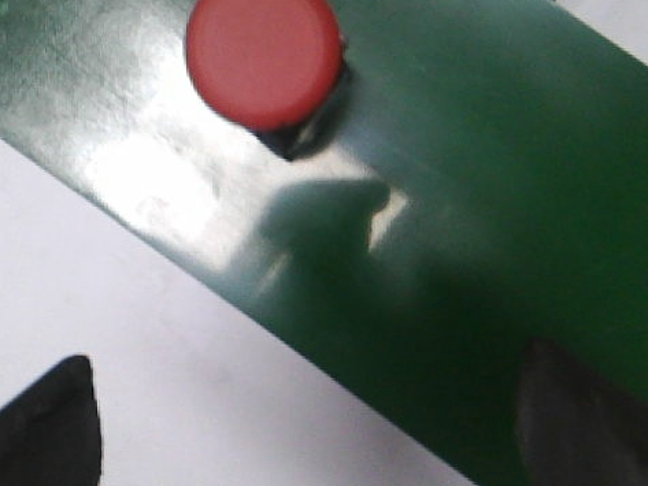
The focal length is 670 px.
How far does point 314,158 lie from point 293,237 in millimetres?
29

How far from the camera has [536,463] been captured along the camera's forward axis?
0.363 feet

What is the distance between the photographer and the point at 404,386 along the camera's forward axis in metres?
0.237

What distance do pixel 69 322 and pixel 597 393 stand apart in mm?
266

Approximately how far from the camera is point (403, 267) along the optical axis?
0.235 metres

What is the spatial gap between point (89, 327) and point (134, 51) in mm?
139

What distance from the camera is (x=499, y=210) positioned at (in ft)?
0.762

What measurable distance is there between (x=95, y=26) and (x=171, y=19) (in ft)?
0.089

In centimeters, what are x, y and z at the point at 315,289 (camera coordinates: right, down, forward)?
(-0.3, 1.6, 23.6)

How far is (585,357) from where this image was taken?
0.770ft

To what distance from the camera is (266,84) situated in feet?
0.473

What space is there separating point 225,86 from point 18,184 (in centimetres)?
20.1

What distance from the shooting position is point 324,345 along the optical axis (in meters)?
0.238

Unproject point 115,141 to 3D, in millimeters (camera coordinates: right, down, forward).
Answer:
(-73, -36, 235)

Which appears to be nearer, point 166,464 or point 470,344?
point 470,344

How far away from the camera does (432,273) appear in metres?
0.235

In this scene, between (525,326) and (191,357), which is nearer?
(525,326)

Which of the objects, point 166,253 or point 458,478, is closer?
point 166,253

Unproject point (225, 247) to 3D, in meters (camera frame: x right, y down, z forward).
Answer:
(-0.035, 0.001, 0.236)

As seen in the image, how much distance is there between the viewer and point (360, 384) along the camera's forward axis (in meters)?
0.238

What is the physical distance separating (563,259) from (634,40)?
123 mm
